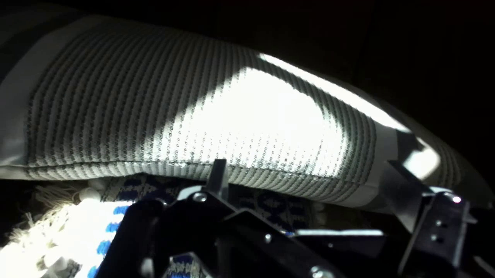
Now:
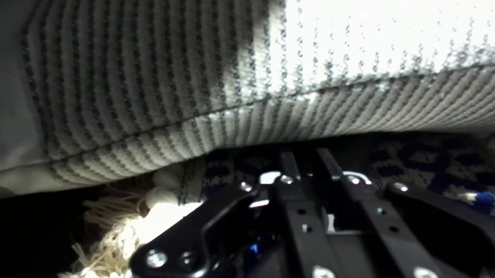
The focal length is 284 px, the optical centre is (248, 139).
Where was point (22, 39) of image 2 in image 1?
[30, 101]
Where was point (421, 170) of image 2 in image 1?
[265, 210]
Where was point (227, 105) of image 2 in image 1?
[135, 160]
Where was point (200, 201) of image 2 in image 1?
[115, 201]
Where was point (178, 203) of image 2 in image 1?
[100, 200]
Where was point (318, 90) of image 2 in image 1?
[186, 162]
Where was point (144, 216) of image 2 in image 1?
[75, 204]
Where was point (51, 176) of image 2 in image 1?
[25, 174]
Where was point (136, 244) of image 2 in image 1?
[66, 221]
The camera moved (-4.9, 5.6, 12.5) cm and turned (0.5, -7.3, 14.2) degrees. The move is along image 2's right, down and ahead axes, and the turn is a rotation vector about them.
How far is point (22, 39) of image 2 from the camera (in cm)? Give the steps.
In image 1: (30, 101)
Lens distortion: small
With the camera's turn undone = (30, 101) rotated by (-0.5, 7.3, -14.2) degrees = (80, 152)
Parallax in y = 152 - 39 = 113 px
Pixels from centre = 152 - 139 = 13 px
Depth = (focal length * move down - pixels from centre * move ahead) / parallax = (284 * 5.6 - 13 * 12.5) / 113 = (1590.4 - 162.5) / 113 = 1427.9 / 113 = 12.6 cm
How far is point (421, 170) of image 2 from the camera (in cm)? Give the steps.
In image 1: (265, 210)
Lens distortion: small
With the camera's turn undone = (265, 210) rotated by (-0.5, 7.3, -14.2) degrees = (319, 203)
Parallax in x = 319 - 421 = -102 px
Pixels from centre = 319 - 248 = 71 px
Depth = (focal length * move right - pixels from centre * move ahead) / parallax = (284 * (-4.9) - 71 * 12.5) / (-102) = (-1391.6 - 887.5) / (-102) = -2279.1 / (-102) = 22.3 cm
